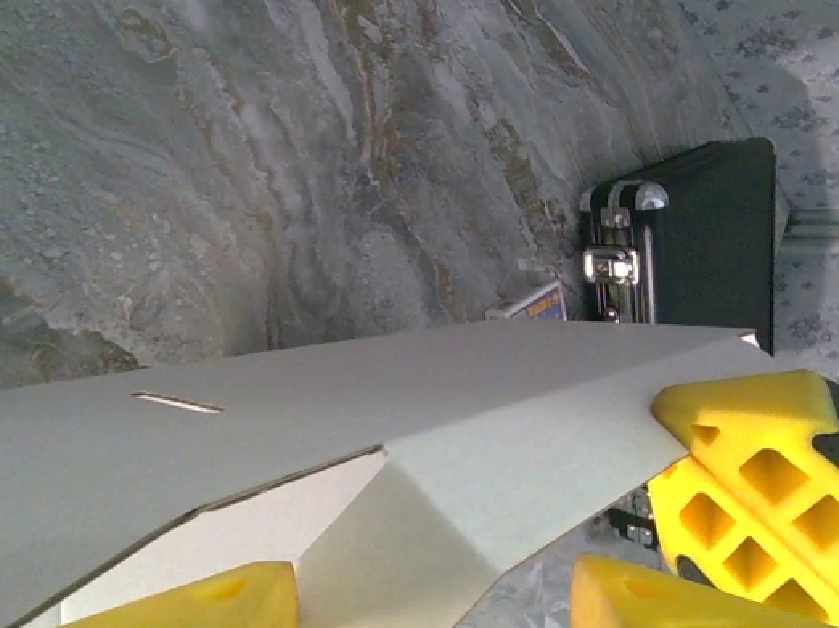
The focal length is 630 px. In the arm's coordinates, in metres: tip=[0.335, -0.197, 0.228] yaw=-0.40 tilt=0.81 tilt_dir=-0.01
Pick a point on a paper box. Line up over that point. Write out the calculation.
Paper box: pixel (431, 484)
Spot straight below the gripper: (431, 593)
Error right in the picture ≈ 0.008 m
Error up in the picture ≈ 0.013 m
Picture right, in the arm's axes = (cos(yaw), sin(yaw)) = (cos(-0.40), sin(-0.40)) = (0.921, -0.389)
Picture up, in the arm's axes = (-sin(yaw), cos(yaw)) = (0.389, 0.921)
Move = error right · picture right + error up · picture up = 0.008 · (0.921, -0.389) + 0.013 · (0.389, 0.921) = (0.012, 0.009) m
New position = tip + move = (0.335, -0.197) + (0.012, 0.009) = (0.347, -0.188) m
Length of the move = √(0.012² + 0.009²) = 0.015 m
Lined up before moving (within 0.02 m)? 0.015 < 0.02, so yes
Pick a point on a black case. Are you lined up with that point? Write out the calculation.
Black case: pixel (698, 228)
Spot straight below the gripper: (431, 593)
Error right in the picture ≈ 0.393 m
Error up in the picture ≈ 0.066 m
Picture right, in the arm's axes = (cos(yaw), sin(yaw)) = (cos(-0.40), sin(-0.40)) = (0.921, -0.389)
Picture up, in the arm's axes = (-sin(yaw), cos(yaw)) = (0.389, 0.921)
Move = error right · picture right + error up · picture up = 0.393 · (0.921, -0.389) + 0.066 · (0.389, 0.921) = (0.388, -0.092) m
New position = tip + move = (0.335, -0.197) + (0.388, -0.092) = (0.723, -0.289) m
Length of the move = √(0.388² + (-0.092)²) = 0.399 m
Lined up (within 0.02 m)? 0.399 ≥ 0.02, so no
